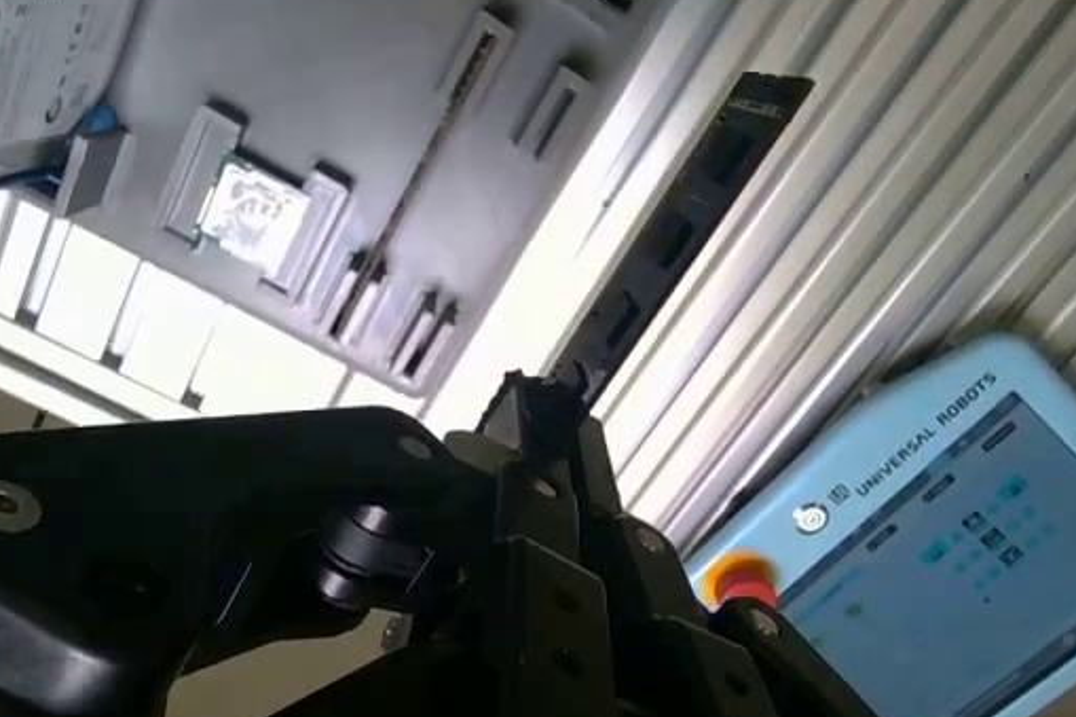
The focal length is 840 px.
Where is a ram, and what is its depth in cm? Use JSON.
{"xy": [685, 206], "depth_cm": 14.6}
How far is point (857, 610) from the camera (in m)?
0.439
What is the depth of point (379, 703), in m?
0.078
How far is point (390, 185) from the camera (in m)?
0.351
